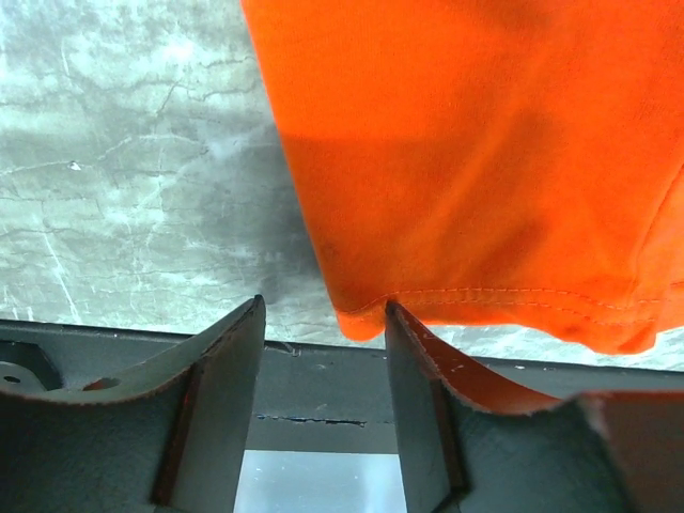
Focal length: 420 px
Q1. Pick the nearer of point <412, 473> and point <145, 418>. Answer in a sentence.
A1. Of point <412, 473> and point <145, 418>, the one in front from the camera's view is point <145, 418>.

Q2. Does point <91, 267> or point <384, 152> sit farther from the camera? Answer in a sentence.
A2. Of point <91, 267> and point <384, 152>, the one farther from the camera is point <91, 267>.

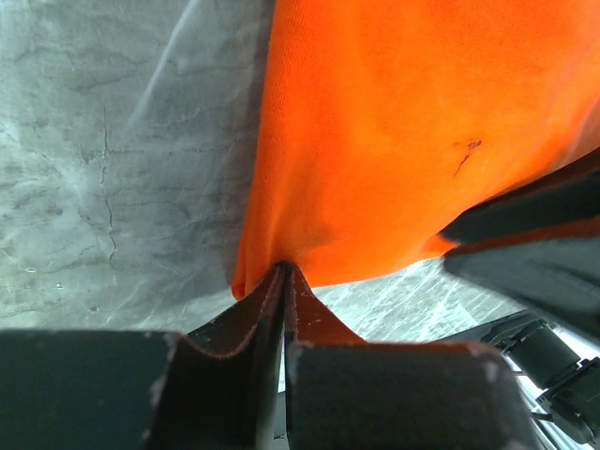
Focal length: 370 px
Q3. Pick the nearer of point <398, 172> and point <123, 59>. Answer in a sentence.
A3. Of point <398, 172> and point <123, 59>, the one in front from the camera's view is point <123, 59>.

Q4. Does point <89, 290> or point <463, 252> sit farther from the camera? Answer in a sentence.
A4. Of point <89, 290> and point <463, 252>, the one farther from the camera is point <463, 252>.

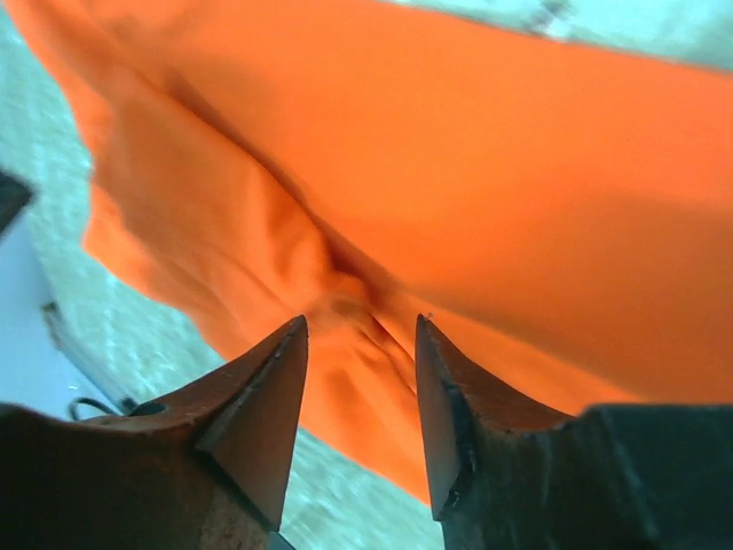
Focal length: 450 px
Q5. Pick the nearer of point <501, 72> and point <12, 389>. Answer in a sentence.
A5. Of point <501, 72> and point <12, 389>, the one in front from the camera's view is point <501, 72>.

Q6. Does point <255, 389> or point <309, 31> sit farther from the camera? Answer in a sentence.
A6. Of point <255, 389> and point <309, 31>, the one farther from the camera is point <309, 31>.

